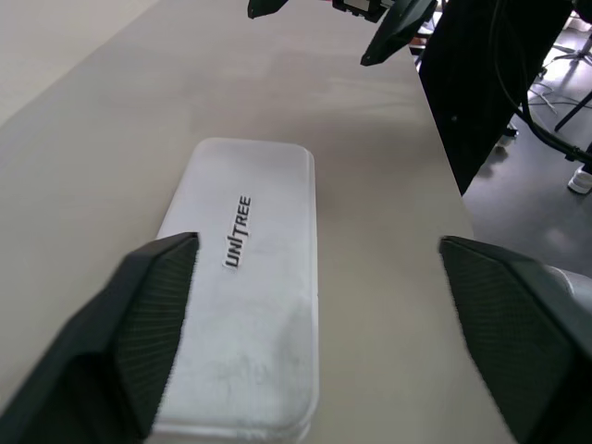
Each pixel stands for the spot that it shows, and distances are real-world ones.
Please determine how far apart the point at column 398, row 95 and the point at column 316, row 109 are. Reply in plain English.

The distance is about 4.0 inches.

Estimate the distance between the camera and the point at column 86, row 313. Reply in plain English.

2.4 inches or so.

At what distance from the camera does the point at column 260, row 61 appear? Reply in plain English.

That's 16.7 inches.

